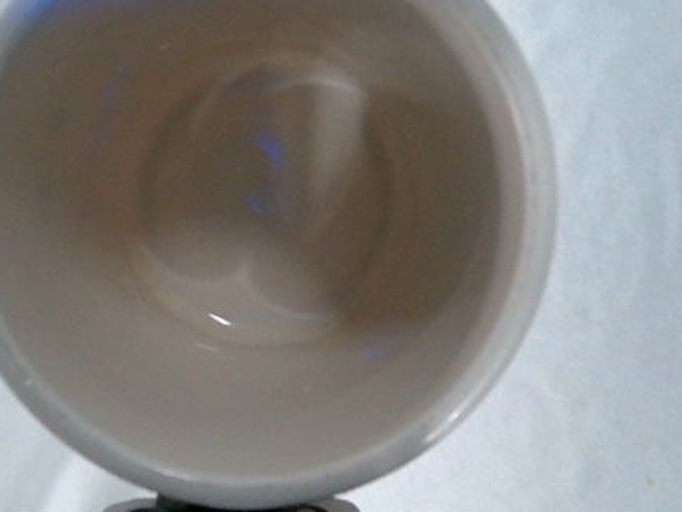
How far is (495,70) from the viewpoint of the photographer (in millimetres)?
255

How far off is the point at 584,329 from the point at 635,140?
9.6 cm

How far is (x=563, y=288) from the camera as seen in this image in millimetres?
312

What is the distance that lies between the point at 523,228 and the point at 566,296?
0.322 feet

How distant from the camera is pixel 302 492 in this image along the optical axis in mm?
100

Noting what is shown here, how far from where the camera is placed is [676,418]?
32.3cm

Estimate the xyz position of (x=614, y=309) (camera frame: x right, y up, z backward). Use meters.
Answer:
(0.133, -0.026, -0.316)

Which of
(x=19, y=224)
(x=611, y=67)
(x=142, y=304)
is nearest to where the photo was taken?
(x=19, y=224)

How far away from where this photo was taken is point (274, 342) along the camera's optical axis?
0.541 feet

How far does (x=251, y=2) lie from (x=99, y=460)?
3.68 inches

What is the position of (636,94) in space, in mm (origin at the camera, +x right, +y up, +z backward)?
(143, 79, -313)

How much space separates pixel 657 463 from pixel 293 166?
0.26 metres

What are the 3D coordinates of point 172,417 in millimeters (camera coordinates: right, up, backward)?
(-31, -29, -110)

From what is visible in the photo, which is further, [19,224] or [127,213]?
[127,213]

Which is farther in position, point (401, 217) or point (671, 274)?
point (671, 274)

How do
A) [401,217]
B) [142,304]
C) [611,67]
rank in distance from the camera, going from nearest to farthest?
[142,304] < [401,217] < [611,67]

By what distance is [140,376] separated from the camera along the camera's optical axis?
119 mm

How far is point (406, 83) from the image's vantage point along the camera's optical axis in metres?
0.14

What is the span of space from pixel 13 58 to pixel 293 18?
62 millimetres

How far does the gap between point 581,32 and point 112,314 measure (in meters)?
0.27

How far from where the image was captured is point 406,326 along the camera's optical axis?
153 millimetres

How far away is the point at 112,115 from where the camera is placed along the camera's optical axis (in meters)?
0.14
